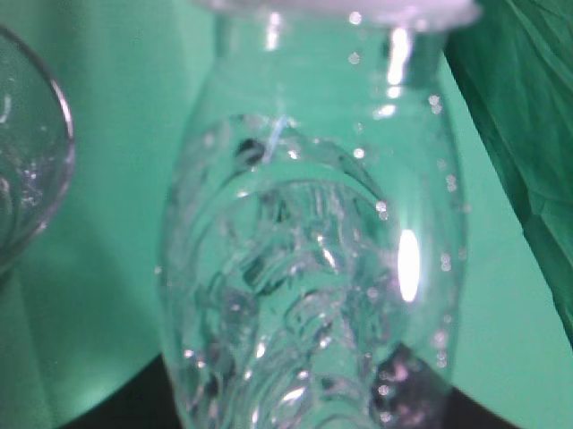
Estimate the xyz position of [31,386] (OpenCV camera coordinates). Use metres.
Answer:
(-0.093, 0.069, 0.161)

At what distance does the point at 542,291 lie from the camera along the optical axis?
35.4cm

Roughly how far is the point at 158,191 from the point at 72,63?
7.3 centimetres

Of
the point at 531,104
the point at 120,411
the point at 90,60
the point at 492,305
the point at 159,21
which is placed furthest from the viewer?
the point at 531,104

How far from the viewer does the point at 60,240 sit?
182 mm

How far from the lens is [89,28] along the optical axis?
0.221 meters

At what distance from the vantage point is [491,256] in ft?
1.085

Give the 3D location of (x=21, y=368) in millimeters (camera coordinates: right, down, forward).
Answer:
(-97, 62, 161)

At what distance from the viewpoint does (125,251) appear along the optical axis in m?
0.194

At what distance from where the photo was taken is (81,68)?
21.2 cm

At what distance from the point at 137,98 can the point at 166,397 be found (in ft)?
0.589

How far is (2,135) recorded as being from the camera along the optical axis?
17.6cm

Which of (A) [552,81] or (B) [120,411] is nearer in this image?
(B) [120,411]

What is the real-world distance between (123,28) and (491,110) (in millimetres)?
303

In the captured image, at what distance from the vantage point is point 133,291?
0.625 feet

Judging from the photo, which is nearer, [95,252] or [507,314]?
[95,252]

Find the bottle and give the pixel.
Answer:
[312,251]

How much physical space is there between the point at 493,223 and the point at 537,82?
12.0 centimetres
